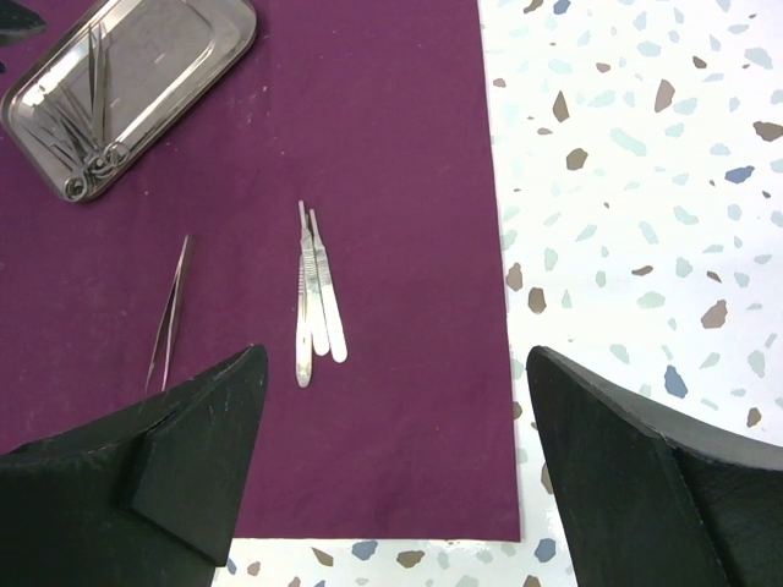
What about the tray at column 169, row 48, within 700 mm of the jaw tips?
yes
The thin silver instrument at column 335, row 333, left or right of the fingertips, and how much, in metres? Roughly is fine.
0.05 m to the left, roughly.
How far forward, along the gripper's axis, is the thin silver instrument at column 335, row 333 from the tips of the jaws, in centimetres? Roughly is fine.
13 cm ahead.
